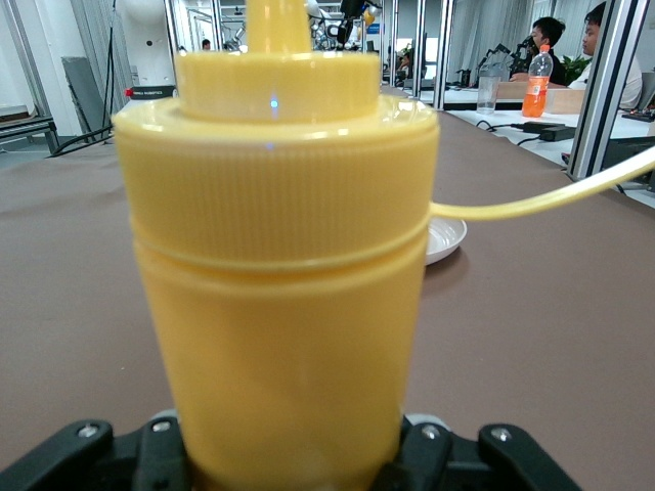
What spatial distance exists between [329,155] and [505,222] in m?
0.51

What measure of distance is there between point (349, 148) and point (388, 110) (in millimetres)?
18

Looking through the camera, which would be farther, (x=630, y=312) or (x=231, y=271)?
(x=630, y=312)

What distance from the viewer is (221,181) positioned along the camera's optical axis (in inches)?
2.39

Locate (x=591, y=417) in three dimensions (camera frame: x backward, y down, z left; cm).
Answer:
(-23.1, 10.1, -15.4)

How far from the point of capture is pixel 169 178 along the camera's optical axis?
6.3 cm

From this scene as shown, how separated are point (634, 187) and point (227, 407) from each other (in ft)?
2.68

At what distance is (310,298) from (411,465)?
5.6 cm

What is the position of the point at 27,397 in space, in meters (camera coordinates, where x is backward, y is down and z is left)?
(-0.259, 0.099, 0.200)

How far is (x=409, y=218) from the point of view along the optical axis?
0.239 feet

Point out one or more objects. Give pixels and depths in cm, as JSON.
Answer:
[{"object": "cream-white plate", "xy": [446, 238], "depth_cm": 44.5}, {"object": "yellow squeeze bottle", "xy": [281, 276], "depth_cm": 6.7}]

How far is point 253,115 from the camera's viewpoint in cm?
6.4

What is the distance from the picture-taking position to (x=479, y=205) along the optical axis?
579 millimetres

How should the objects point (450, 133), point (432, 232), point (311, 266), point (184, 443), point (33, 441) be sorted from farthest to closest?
point (450, 133) > point (432, 232) > point (33, 441) > point (184, 443) > point (311, 266)

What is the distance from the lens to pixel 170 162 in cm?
6.1

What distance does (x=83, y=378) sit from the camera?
27.3 cm

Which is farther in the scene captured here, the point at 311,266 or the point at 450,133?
the point at 450,133

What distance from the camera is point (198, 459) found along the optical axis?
0.307 feet
